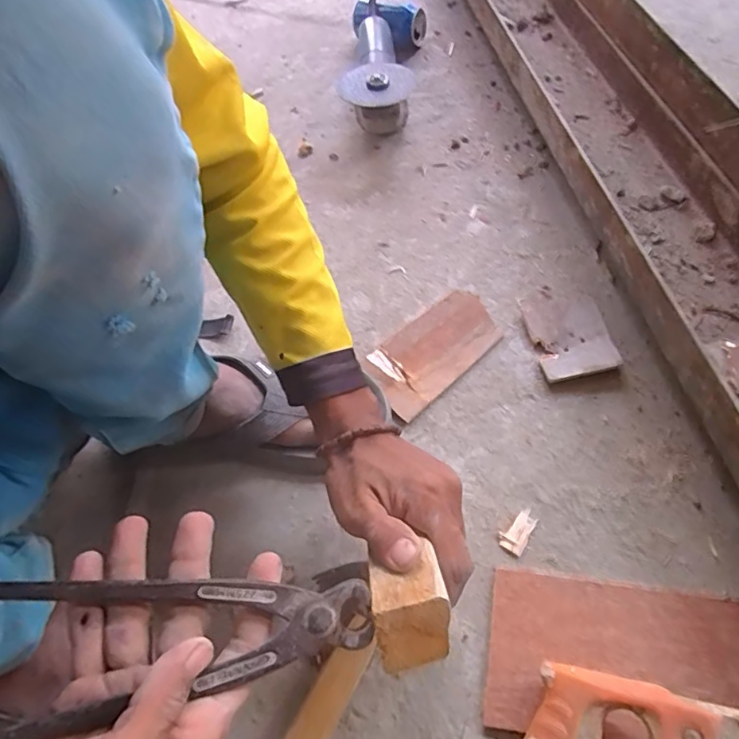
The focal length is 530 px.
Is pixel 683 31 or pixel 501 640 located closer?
pixel 501 640

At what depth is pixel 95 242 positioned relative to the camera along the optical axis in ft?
0.636

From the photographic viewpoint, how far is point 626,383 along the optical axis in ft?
1.561

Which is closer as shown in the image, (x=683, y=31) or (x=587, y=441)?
(x=587, y=441)

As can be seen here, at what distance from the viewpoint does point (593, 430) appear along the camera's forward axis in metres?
0.465

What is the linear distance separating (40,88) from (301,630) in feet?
0.788

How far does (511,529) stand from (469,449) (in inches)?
3.19

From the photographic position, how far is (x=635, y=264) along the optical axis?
0.464 metres

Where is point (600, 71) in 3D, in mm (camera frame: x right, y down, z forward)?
(308, -396, 662)

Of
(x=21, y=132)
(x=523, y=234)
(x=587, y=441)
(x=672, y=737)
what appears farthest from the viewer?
(x=523, y=234)

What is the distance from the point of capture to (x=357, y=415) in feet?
1.201

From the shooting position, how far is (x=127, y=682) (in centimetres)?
27.3

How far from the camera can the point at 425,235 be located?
0.629 m

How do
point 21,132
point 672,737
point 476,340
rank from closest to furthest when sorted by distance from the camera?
point 21,132 < point 672,737 < point 476,340

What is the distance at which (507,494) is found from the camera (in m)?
0.452

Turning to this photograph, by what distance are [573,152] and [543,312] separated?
0.183m

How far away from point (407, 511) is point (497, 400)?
0.704ft

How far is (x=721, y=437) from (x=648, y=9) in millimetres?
486

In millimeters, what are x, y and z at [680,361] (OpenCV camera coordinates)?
(266, -7, 425)

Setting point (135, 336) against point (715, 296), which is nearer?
point (135, 336)

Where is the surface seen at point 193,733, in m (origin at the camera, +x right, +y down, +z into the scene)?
(-0.074, 0.158, 0.250)

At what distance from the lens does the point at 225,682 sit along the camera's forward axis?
0.866 ft

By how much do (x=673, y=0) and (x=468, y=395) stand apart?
20.79 inches
